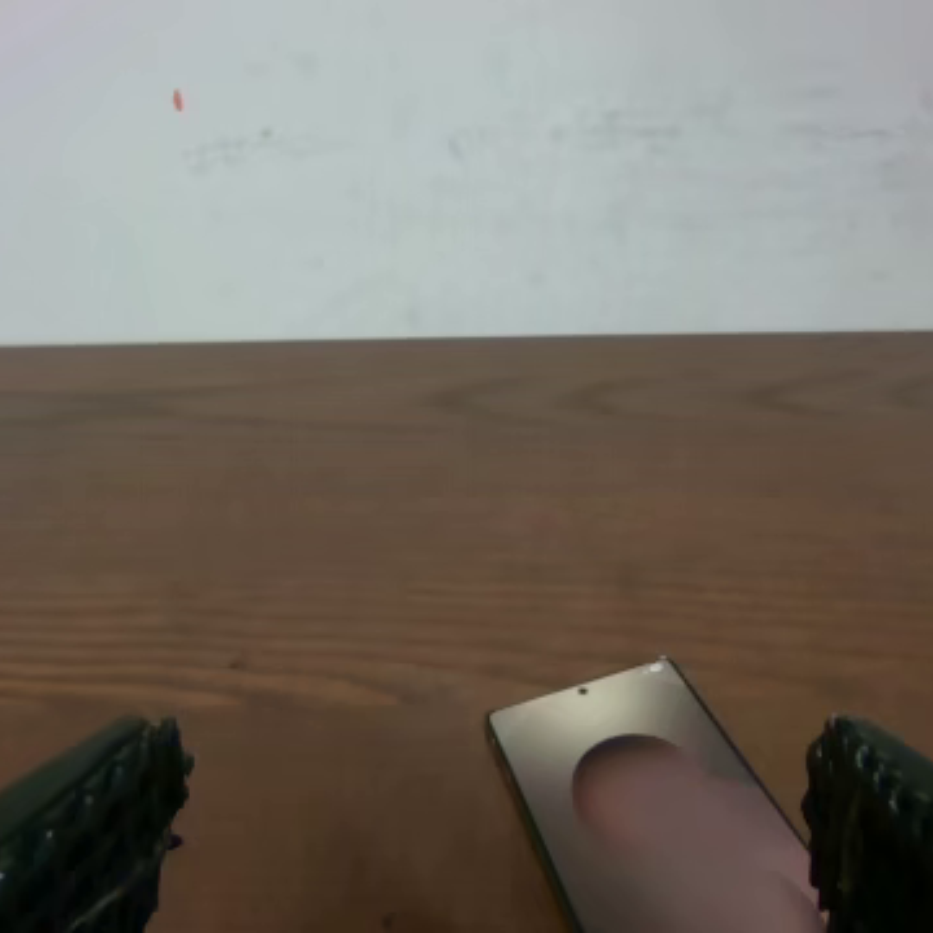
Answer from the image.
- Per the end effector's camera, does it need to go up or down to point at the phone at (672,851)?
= down
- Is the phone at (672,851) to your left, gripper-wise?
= nope
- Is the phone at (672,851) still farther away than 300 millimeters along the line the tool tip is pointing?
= nope
